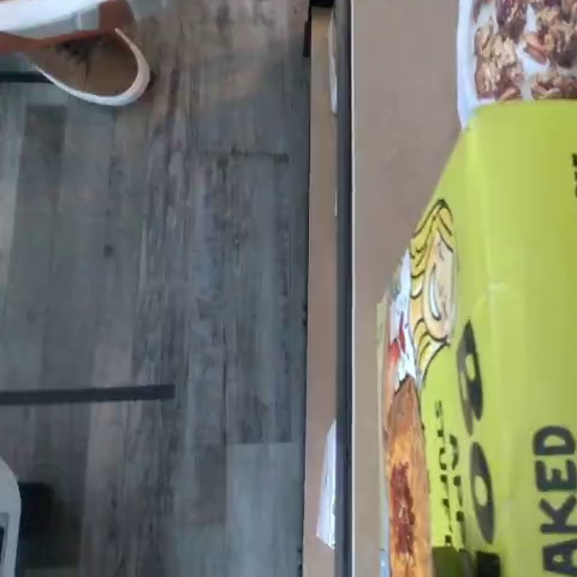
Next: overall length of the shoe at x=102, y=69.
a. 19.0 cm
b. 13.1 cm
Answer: b. 13.1 cm
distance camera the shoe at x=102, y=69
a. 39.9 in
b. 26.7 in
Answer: a. 39.9 in
